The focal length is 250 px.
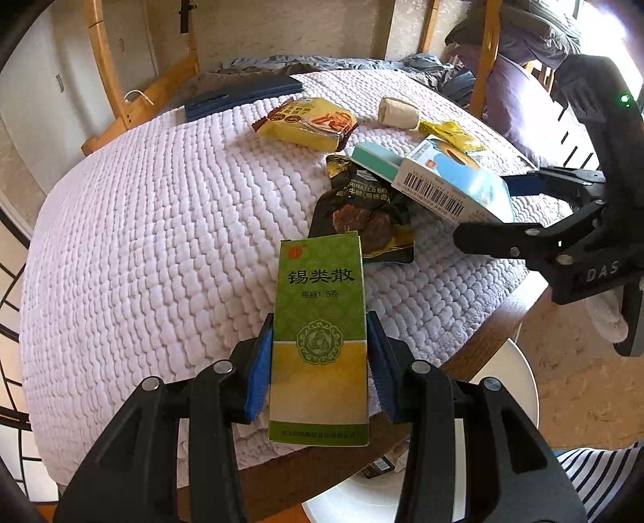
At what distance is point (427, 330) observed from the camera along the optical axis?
130 mm

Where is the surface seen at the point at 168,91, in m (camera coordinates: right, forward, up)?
(-0.965, 1.081, 1.100)

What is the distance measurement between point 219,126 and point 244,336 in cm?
22.5

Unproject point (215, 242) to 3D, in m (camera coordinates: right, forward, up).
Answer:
(-0.068, 0.151, 0.013)

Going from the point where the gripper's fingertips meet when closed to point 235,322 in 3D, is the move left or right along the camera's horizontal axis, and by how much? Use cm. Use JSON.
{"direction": "left", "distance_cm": 4.5}

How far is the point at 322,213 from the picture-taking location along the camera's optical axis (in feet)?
0.538

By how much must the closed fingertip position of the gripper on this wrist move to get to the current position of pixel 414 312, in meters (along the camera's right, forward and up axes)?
(0.056, 0.005, 0.006)

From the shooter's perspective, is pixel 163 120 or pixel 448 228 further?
pixel 163 120

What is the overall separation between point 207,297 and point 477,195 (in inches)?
6.68

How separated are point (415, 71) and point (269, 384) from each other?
2161 mm

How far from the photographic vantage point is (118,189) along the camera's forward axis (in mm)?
178

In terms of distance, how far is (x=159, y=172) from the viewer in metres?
0.187

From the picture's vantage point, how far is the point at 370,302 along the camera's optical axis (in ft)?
0.449

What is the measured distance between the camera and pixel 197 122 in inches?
9.17

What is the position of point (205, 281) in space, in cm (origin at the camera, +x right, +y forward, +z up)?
(-6.8, 13.8, -1.1)

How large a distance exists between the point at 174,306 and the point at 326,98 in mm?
290

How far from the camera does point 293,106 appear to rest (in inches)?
7.69

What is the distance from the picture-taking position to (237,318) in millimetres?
128

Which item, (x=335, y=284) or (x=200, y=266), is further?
(x=200, y=266)

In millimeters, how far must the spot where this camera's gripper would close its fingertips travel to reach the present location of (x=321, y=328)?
33

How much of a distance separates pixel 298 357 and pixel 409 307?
0.075 meters

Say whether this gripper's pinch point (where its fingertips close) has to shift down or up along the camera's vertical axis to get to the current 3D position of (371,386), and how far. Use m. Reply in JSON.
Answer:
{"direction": "down", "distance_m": 0.028}

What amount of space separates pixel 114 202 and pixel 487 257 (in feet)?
1.071

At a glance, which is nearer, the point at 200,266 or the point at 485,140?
the point at 200,266

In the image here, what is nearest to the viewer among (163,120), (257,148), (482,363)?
(482,363)

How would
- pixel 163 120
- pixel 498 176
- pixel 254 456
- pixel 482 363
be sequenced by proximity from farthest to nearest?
pixel 163 120 → pixel 498 176 → pixel 482 363 → pixel 254 456

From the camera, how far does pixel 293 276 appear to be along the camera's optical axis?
112 mm
